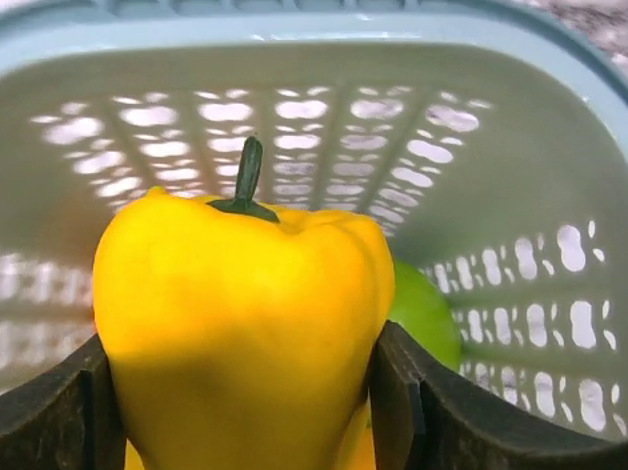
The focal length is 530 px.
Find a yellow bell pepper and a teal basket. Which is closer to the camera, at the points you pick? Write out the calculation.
Yellow bell pepper: pixel (242, 309), depth ≈ 10.4 cm
Teal basket: pixel (440, 111), depth ≈ 15.5 cm
Compare the depths: 10.4 < 15.5
Answer: yellow bell pepper
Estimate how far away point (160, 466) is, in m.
0.122
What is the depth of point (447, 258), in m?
0.223
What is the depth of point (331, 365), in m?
0.110
